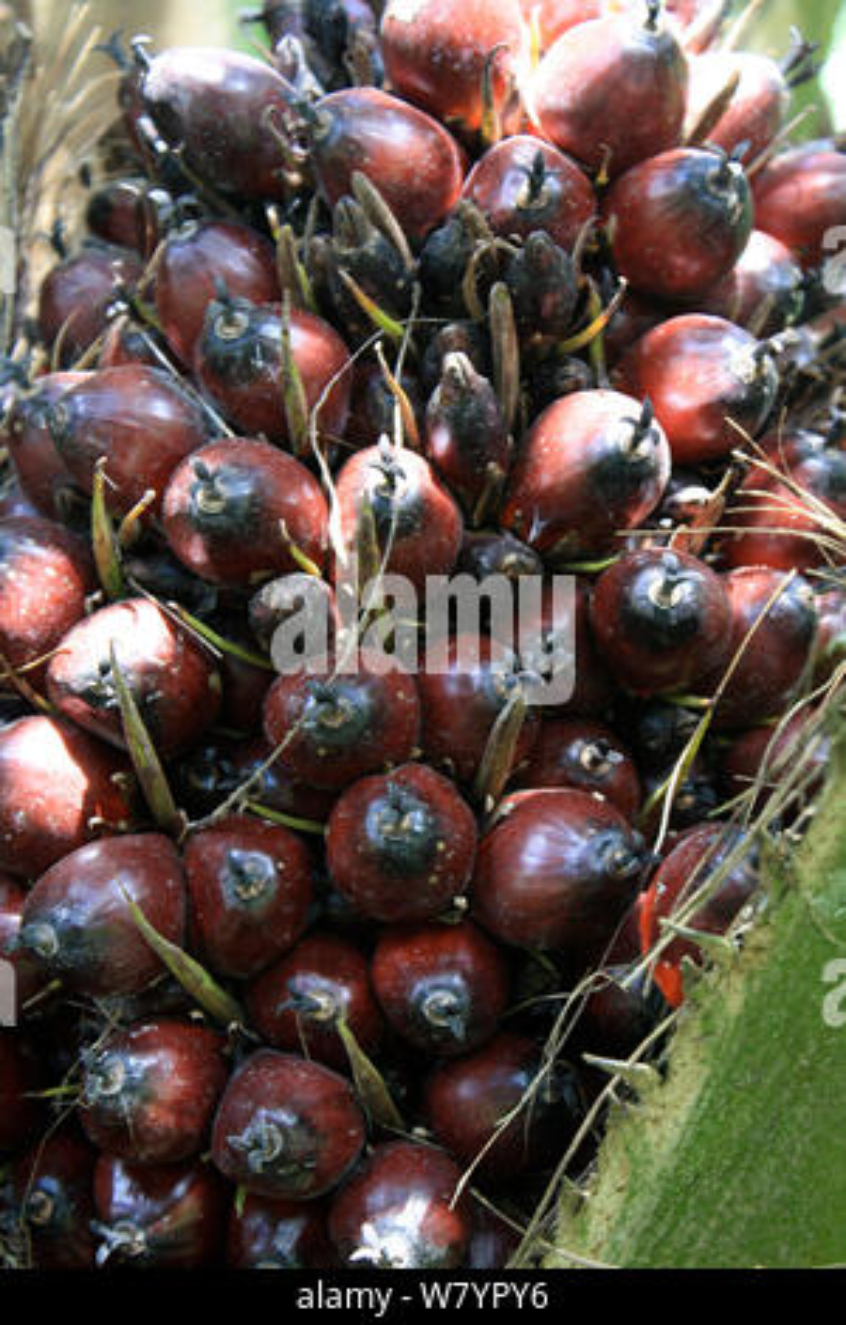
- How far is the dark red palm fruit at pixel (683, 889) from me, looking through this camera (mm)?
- 418 millimetres
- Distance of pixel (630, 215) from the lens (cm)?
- 47.3 centimetres
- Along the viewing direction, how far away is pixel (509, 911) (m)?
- 0.427 metres
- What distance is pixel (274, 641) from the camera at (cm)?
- 44.0 centimetres
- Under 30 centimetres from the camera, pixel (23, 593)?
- nope
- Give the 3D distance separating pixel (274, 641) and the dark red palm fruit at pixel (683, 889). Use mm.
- 95 millimetres
